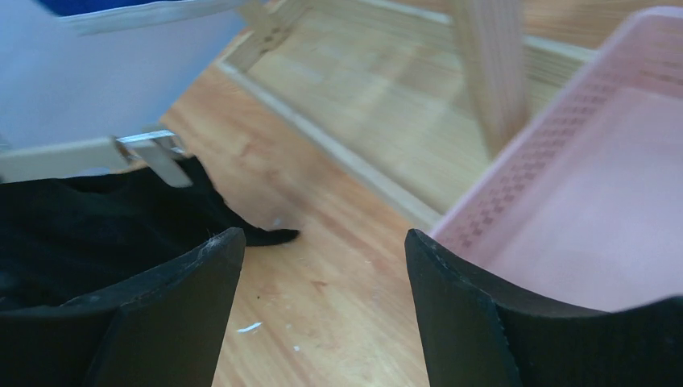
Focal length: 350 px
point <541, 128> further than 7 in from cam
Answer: Yes.
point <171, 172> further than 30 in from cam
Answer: No.
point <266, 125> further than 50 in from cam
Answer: No.
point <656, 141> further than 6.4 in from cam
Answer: Yes.
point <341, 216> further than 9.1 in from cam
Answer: Yes.
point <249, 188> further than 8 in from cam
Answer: Yes.
